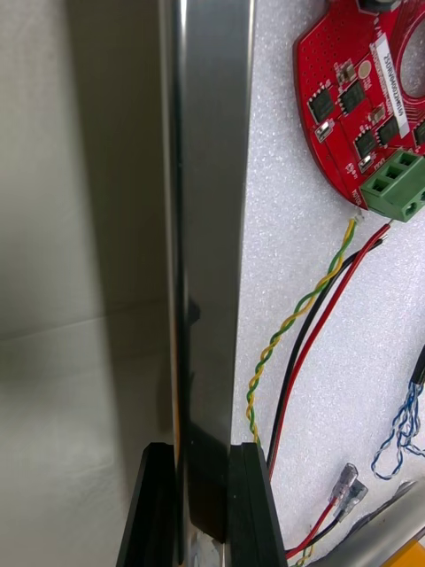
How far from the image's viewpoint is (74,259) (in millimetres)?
78

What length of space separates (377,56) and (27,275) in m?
0.115

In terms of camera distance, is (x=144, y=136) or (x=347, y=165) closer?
(x=144, y=136)

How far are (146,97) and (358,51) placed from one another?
0.228 feet

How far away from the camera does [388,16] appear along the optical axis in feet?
0.322

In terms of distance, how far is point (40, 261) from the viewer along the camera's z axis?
0.074m

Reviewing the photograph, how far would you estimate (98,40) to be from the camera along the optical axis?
65 millimetres

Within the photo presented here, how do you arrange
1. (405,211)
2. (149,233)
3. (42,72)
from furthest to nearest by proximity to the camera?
(405,211) → (149,233) → (42,72)

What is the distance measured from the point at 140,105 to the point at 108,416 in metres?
0.081

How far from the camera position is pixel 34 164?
0.067 metres

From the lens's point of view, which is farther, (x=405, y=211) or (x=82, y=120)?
(x=405, y=211)

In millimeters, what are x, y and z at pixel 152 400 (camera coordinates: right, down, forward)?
(-16, 35, 106)

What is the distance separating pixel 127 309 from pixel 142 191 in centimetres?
3.0

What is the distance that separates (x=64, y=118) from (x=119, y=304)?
0.043 m

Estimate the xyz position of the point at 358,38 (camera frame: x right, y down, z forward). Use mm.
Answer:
(44, -70, 98)

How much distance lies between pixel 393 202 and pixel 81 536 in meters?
0.148

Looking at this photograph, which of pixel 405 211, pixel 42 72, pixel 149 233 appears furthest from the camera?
pixel 405 211

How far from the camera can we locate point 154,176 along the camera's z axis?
0.263ft

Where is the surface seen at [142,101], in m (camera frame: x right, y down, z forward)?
(-0.013, -0.038, 0.073)

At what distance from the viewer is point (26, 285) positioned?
7.4cm

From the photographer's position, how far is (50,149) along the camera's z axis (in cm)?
6.7

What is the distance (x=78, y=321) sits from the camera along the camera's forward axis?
0.084m
